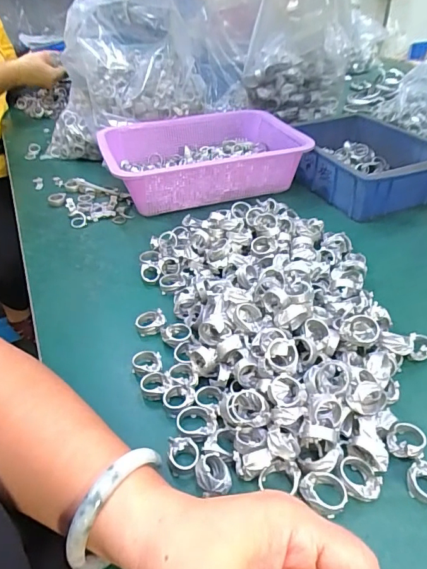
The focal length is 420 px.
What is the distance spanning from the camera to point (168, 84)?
73.1cm

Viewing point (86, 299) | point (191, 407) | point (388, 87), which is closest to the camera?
point (191, 407)

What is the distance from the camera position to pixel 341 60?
0.790 metres

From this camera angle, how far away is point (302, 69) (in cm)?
76.2

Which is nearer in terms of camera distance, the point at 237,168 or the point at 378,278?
the point at 378,278

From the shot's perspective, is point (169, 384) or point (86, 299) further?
point (86, 299)

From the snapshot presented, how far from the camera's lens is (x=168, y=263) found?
494mm

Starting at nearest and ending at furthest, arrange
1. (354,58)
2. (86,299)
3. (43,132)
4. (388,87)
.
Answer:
(86,299) < (43,132) < (388,87) < (354,58)

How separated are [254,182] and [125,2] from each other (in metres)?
0.332

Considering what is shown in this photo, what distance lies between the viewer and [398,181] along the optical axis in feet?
1.828

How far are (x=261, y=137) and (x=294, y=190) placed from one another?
11.3cm

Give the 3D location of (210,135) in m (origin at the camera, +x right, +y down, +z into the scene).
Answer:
(-0.005, -0.262, 0.742)

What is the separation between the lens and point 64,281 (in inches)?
19.74

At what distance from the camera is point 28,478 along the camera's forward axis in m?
0.241

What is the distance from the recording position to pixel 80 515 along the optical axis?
0.209 m

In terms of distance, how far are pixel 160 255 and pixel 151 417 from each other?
21.6cm

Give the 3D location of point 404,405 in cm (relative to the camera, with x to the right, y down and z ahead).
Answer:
(15.7, 9.9, 34.7)

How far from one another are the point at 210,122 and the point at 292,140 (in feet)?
0.539

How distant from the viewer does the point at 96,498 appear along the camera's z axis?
212 millimetres

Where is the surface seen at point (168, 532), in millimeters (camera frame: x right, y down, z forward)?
(-20, 112, 191)

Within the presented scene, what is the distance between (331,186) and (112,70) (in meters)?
0.427

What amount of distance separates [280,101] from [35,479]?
731 millimetres

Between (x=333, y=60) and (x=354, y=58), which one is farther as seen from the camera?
(x=354, y=58)
